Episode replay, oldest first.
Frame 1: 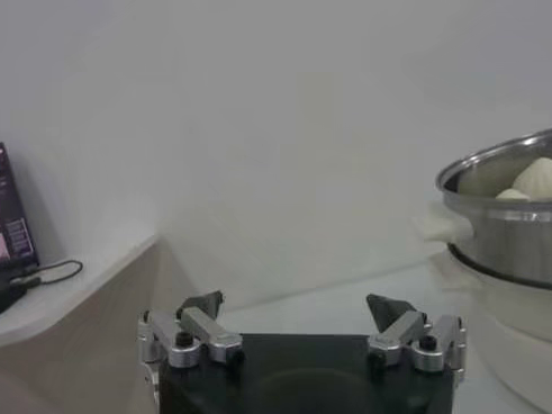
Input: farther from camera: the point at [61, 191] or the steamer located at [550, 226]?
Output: the point at [61, 191]
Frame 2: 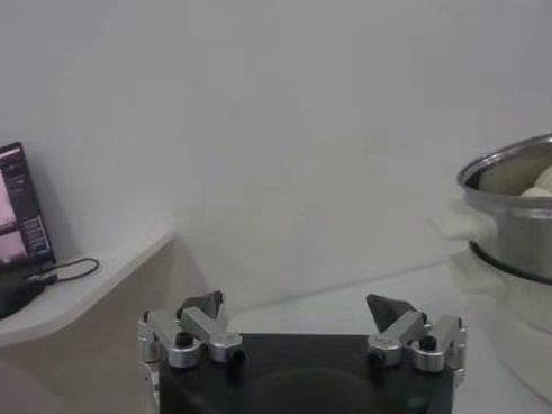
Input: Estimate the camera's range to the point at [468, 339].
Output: ~18.8 inches
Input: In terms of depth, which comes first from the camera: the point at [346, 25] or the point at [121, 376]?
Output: the point at [346, 25]
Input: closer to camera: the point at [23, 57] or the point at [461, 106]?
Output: the point at [461, 106]
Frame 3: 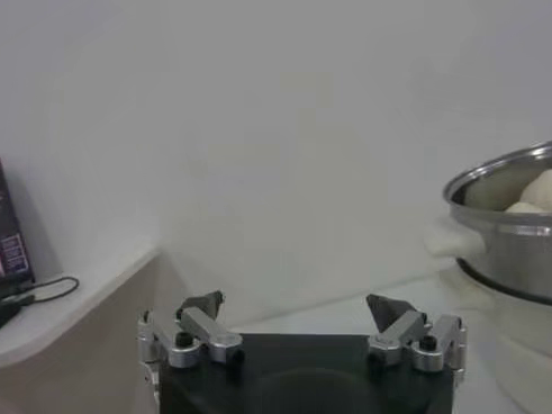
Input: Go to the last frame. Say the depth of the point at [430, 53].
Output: ~24.4 inches
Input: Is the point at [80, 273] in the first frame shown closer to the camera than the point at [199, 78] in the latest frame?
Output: yes
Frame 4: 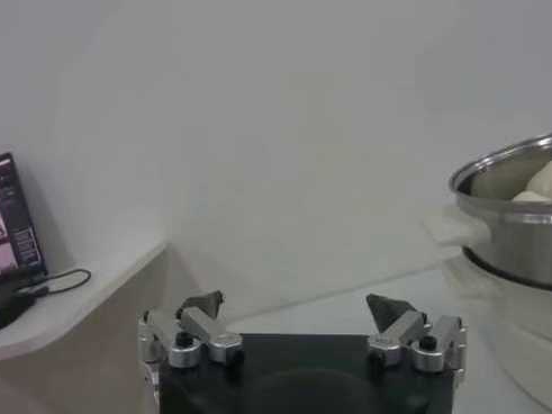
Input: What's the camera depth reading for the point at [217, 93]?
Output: ~27.0 inches
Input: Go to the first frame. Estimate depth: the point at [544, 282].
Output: ~11.3 inches
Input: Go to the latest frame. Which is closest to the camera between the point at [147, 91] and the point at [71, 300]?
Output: the point at [71, 300]
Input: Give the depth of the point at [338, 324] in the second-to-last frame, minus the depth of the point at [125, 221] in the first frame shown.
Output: -5.2 inches
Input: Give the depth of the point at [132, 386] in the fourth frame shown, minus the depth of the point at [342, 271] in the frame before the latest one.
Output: 4.9 inches
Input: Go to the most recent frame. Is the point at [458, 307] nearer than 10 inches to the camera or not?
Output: no
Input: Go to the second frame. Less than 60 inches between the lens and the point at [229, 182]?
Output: yes
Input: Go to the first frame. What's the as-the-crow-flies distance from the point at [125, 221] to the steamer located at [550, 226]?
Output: ~28.1 inches
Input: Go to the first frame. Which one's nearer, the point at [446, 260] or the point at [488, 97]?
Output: the point at [446, 260]
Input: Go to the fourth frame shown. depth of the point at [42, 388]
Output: ~34.1 inches
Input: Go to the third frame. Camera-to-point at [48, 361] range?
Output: ~32.3 inches
